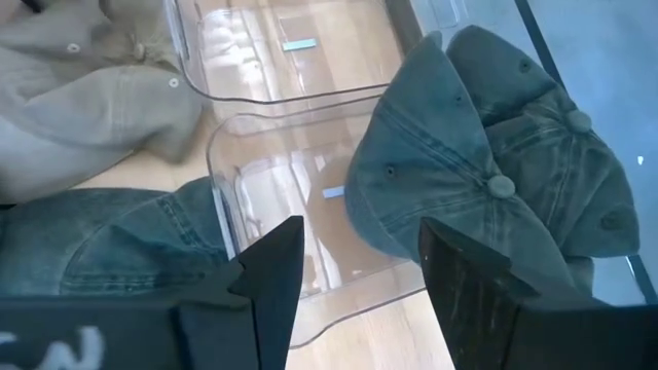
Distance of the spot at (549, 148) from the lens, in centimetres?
23.3 centimetres
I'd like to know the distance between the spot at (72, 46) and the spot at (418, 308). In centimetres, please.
43.8 centimetres
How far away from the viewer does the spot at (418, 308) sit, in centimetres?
34.9 centimetres
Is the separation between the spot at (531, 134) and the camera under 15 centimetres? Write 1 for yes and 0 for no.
0
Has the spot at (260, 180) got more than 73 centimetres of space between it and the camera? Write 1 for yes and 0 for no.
0
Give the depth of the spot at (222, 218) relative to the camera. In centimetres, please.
28.5 centimetres
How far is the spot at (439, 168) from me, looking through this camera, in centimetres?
22.1 centimetres
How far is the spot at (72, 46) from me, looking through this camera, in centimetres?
32.6 centimetres
